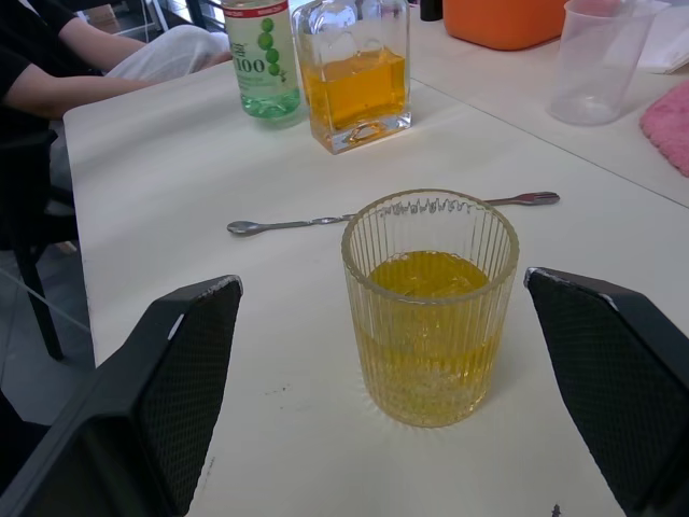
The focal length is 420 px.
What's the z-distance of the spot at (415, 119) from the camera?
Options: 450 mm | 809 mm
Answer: 450 mm
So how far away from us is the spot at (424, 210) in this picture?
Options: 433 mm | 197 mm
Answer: 197 mm
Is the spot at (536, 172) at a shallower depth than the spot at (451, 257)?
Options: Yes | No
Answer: No
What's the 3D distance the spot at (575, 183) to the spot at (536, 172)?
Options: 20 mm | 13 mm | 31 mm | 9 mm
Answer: 31 mm
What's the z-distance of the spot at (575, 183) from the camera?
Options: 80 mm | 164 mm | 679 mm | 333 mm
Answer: 333 mm
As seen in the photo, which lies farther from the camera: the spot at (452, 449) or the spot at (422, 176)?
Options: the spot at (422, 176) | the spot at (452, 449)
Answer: the spot at (422, 176)
